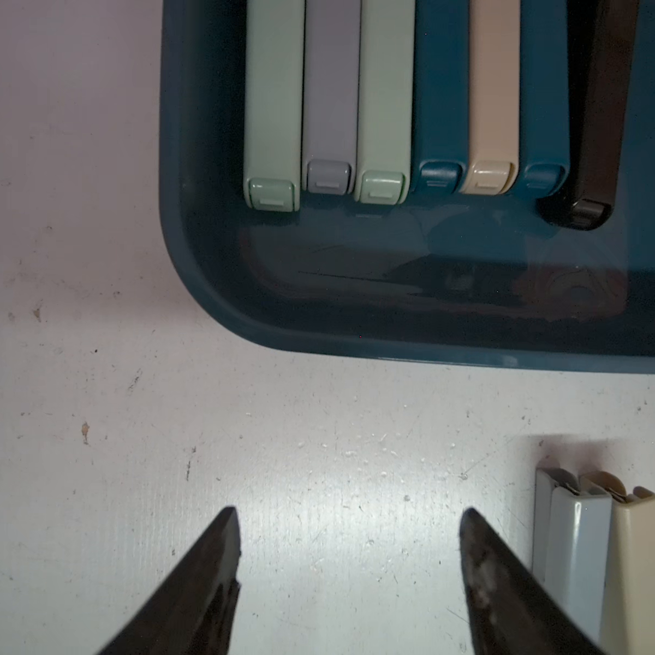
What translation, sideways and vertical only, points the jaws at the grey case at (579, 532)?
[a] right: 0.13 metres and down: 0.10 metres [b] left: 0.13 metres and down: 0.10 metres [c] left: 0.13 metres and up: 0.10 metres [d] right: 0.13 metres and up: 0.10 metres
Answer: [a]
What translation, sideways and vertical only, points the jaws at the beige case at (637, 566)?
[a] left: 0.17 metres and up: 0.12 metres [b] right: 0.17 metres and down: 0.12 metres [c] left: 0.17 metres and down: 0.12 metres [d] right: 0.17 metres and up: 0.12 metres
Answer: [b]
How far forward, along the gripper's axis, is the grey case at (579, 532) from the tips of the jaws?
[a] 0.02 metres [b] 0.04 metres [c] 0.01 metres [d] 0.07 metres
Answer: [d]
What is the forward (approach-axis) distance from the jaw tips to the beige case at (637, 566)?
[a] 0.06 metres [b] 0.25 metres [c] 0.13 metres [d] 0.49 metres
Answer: [a]
